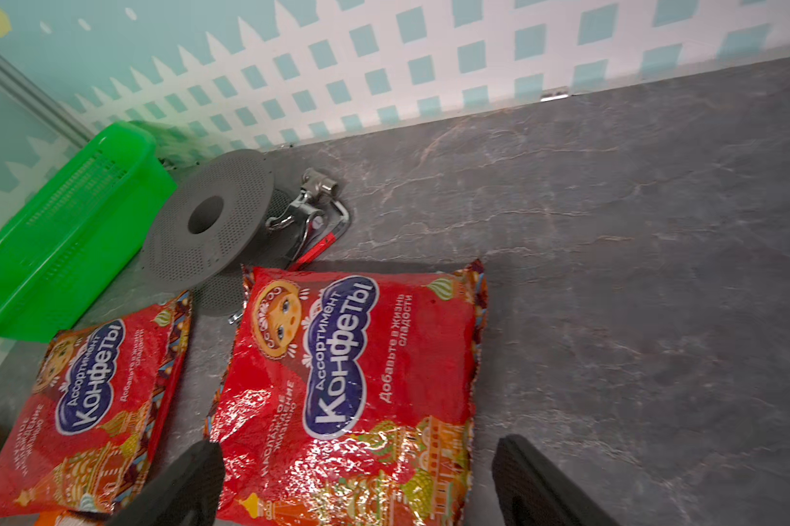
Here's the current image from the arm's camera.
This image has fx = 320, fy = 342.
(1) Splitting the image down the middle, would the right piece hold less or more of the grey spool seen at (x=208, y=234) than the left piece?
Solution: Less
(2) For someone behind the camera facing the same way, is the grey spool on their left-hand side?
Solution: Yes
